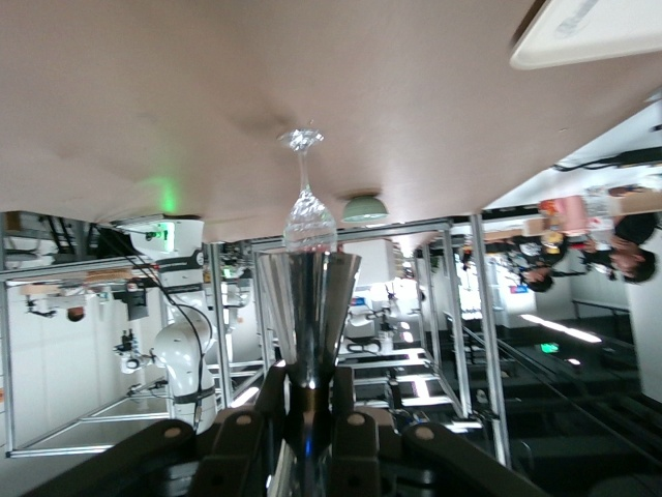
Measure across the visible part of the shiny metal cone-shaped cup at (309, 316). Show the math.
True span ≈ 4.8 cm
Edges: (309, 253), (309, 387)
Apparent span = 387 − 253 = 134 px
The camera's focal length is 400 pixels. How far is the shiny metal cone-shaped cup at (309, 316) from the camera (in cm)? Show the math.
Depth = focal length × true span ÷ apparent span = 400 × 4.8 ÷ 134 = 14.3 cm
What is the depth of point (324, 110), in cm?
50.2
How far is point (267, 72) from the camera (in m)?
0.396
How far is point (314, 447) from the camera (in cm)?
13.6
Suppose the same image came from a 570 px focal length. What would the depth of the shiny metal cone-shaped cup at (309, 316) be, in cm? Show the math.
Depth = focal length × true span ÷ apparent span = 570 × 4.8 ÷ 134 = 20.4 cm
